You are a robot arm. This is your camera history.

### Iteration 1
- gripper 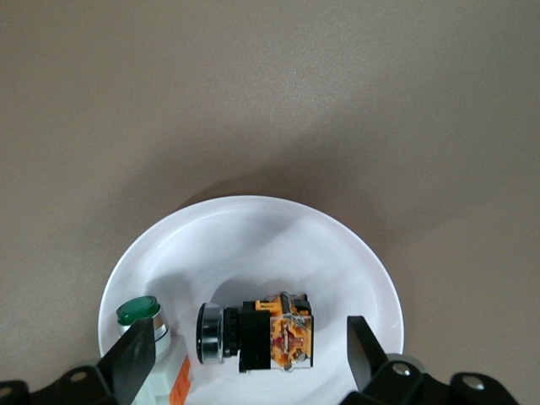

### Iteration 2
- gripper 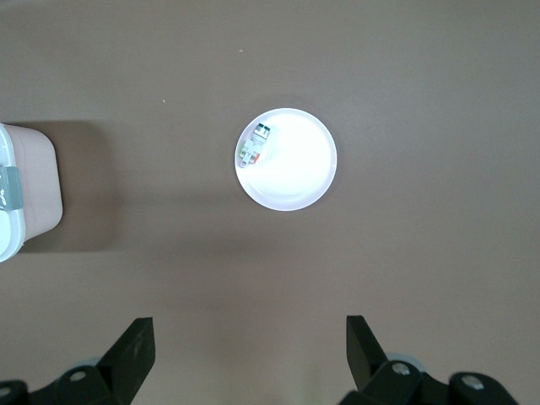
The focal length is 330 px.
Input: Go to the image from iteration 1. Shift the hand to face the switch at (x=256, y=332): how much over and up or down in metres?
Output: right: 0.002 / down: 0.018
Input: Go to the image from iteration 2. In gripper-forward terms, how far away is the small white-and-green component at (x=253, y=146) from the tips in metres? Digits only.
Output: 0.431
